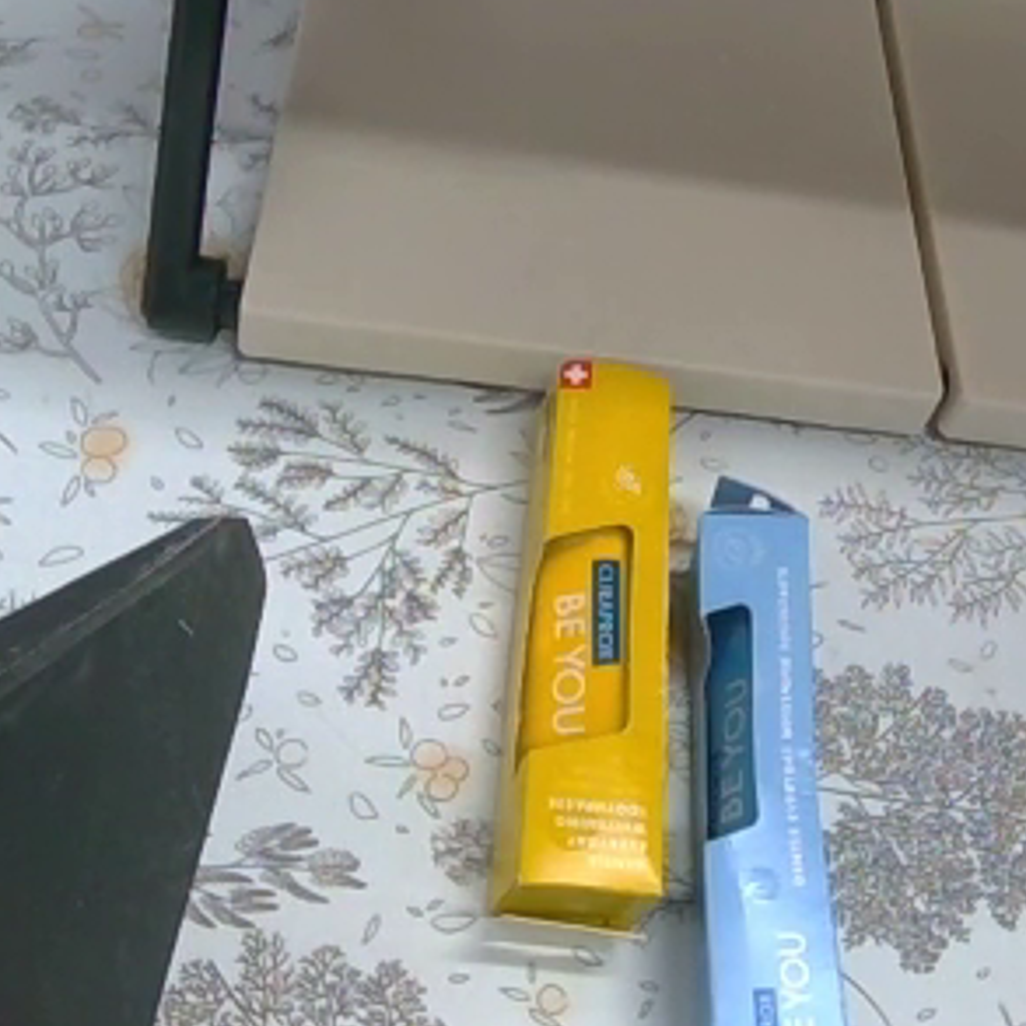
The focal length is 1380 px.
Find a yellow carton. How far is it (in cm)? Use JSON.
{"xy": [583, 737], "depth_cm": 36.1}
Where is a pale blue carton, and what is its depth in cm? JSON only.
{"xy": [772, 919], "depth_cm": 33.5}
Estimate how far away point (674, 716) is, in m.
0.398
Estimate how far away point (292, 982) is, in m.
0.338
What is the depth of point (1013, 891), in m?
0.395
